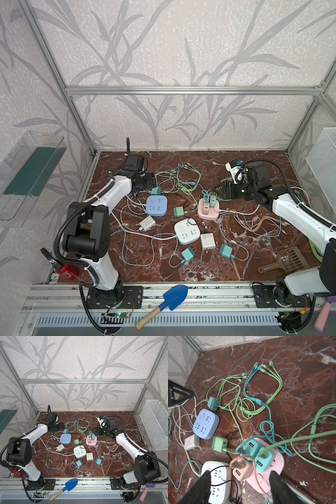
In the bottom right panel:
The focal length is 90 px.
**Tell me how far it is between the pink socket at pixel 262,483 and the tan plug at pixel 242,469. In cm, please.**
6.0 cm

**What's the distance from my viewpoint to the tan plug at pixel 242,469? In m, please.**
0.193 m

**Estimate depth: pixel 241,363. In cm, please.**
40.7 cm

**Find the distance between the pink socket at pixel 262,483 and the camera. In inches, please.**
8.5 in

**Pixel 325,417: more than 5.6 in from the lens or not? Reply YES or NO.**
YES

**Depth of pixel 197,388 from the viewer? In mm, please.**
484 mm

